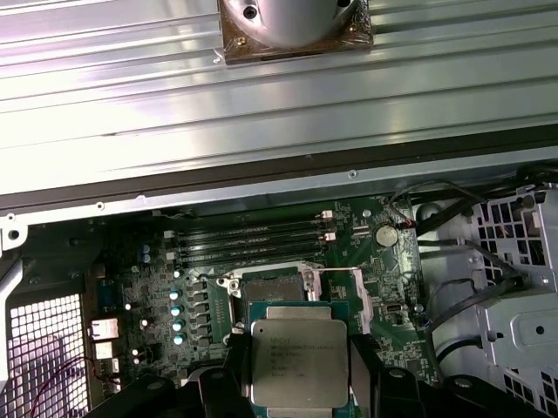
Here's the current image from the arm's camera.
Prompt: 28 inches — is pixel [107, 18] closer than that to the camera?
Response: yep

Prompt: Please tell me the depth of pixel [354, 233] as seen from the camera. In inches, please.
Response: Pixel [354, 233] sits about 13.0 inches away.

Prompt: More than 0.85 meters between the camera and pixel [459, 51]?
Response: nope

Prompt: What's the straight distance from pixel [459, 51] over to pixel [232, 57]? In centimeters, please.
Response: ~24.3 centimeters

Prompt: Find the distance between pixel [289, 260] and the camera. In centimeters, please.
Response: Maybe 32.8 centimeters.

